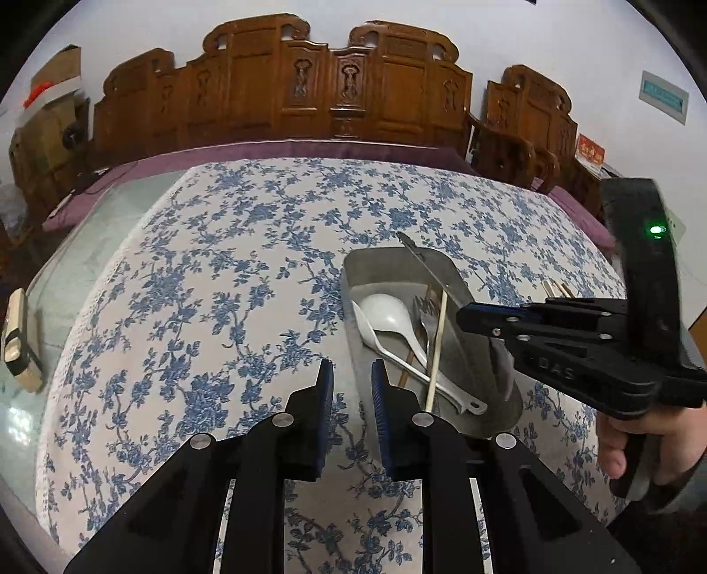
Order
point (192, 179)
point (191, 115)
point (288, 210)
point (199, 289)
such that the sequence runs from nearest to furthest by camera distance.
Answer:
point (199, 289) → point (288, 210) → point (192, 179) → point (191, 115)

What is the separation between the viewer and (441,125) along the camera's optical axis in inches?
42.02

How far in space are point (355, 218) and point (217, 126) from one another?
1102 mm

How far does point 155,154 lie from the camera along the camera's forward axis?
0.98 metres

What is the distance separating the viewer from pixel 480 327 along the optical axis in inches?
6.79

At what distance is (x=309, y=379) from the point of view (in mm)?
238

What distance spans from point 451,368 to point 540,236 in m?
0.42

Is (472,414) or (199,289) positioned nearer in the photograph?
(472,414)

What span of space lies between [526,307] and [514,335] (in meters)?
0.04

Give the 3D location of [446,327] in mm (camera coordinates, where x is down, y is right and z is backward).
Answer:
(30, 103, -289)

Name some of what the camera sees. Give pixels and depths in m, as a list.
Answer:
- metal fork (421, 309): 0.278 m
- pale chopstick (438, 344): 0.245 m
- white spoon (385, 309): 0.264 m
- metal tray (354, 265): 0.288 m

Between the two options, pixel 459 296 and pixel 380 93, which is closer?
pixel 459 296

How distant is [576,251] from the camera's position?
46.6 cm

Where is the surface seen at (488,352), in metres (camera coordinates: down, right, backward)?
(0.051, 0.132, -0.241)

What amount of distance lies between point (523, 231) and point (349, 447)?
1.712 feet

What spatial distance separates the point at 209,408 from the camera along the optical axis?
20.6cm

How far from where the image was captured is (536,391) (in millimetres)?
242

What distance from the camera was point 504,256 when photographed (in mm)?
401
